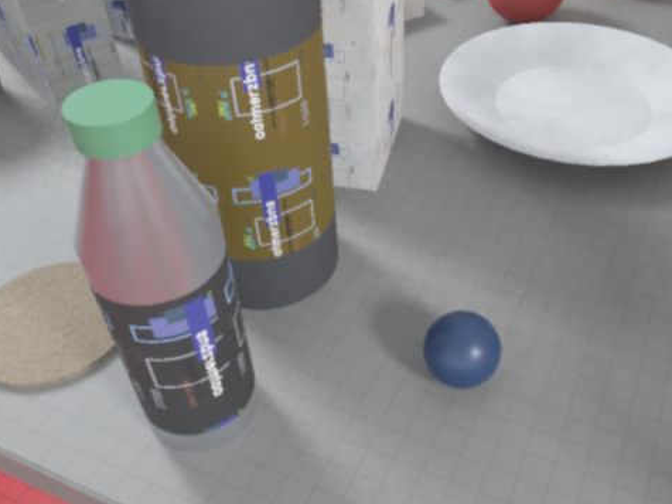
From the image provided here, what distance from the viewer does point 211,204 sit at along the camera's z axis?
277mm

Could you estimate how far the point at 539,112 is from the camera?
537 millimetres

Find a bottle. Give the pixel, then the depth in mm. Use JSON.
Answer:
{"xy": [159, 269], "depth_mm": 259}

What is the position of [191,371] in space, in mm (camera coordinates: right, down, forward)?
(-61, 51, 301)

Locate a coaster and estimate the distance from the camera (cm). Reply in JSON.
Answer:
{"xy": [38, 329], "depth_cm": 40.1}

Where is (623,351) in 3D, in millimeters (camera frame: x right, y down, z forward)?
(156, 54, 370)

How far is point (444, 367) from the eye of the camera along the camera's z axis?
0.34m

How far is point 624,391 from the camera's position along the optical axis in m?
0.35

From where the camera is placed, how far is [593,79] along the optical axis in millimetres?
569

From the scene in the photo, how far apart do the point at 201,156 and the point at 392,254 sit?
14.8 cm

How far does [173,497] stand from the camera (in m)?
0.33

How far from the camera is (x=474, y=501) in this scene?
0.31 meters

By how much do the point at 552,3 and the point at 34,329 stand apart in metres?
0.50

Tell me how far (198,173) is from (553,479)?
0.22 meters

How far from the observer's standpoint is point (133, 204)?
0.25 metres
